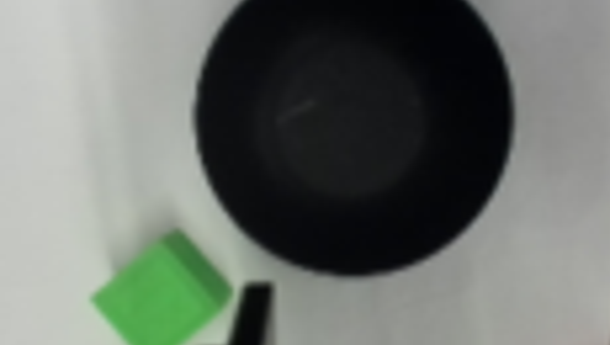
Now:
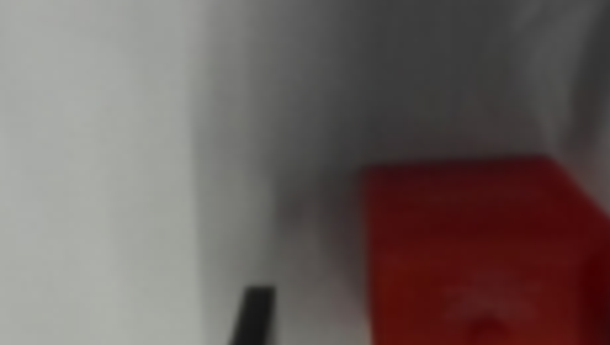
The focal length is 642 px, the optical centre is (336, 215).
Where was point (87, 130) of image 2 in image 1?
out of view
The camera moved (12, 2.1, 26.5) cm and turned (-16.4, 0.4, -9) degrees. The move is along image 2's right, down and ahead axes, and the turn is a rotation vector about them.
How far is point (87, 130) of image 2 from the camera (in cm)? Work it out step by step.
Match in image 1: out of view, so can't triangulate
Estimated depth ≈ 18.4 cm
